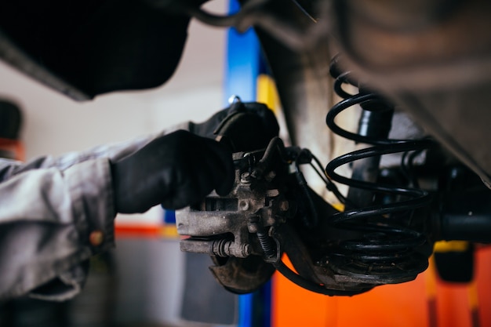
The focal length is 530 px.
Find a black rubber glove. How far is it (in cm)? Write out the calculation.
Location: (171, 172)
Edge pixels: (114, 187), (230, 158)
Size in the image = √((230 - 114)² + (187 - 158)²) = 120 px
True size ≈ 13.1 cm
Depth = focal length × true size / size in the image = 530 × 13.1 / 120 = 57.9 cm
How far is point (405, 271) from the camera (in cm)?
63.1
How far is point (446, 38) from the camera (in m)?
0.370
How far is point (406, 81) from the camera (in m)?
0.376
